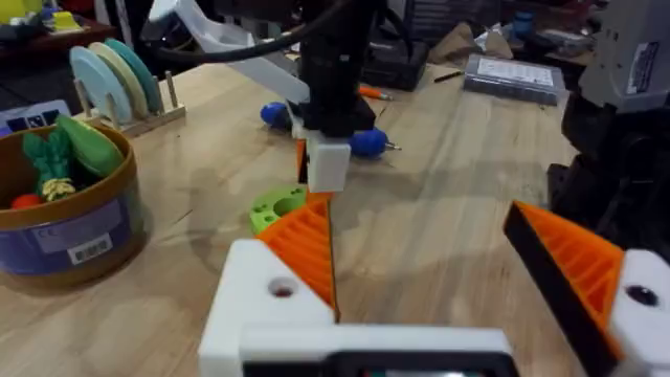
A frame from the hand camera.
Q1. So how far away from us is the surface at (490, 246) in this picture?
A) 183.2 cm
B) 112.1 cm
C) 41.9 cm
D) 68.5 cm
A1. C

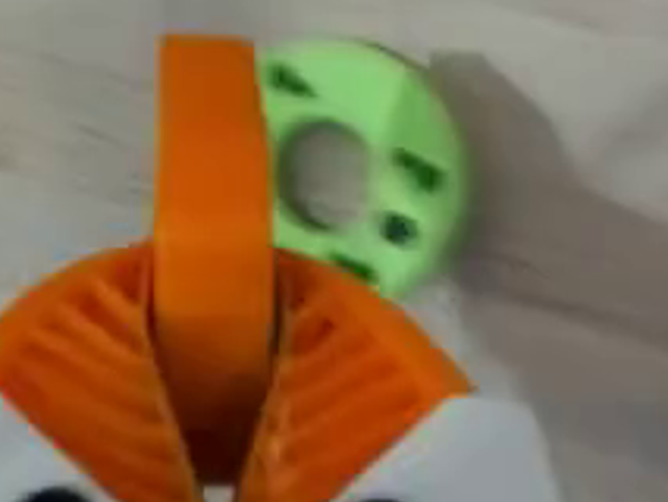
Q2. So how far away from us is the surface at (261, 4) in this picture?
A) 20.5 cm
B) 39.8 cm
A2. B

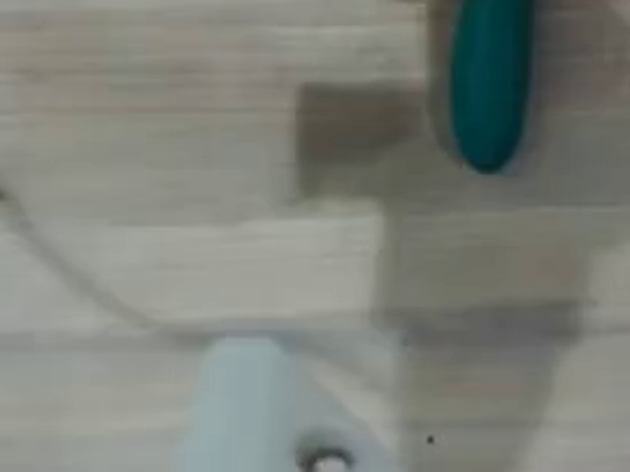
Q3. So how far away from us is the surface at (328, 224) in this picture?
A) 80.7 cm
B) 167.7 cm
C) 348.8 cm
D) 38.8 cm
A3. D

